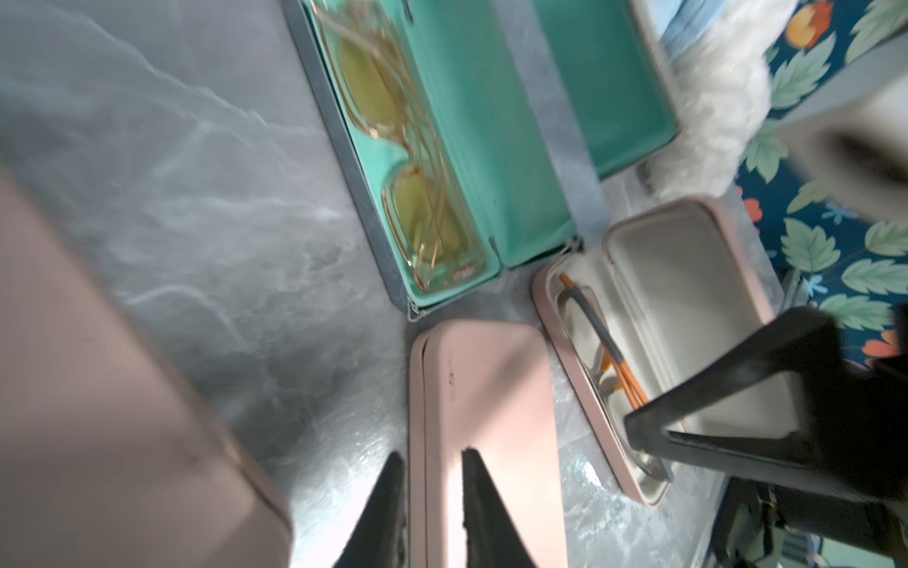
Q: Say how far the tool tip is from the teal case @ x=466, y=148. Answer in centimeters. Roughly is fine.
A: Something like 14 centimeters.
Q: Say how far the tool tip is from the open pink case @ x=687, y=305. Answer in centimeters. Roughly is fine.
A: Something like 19 centimeters.
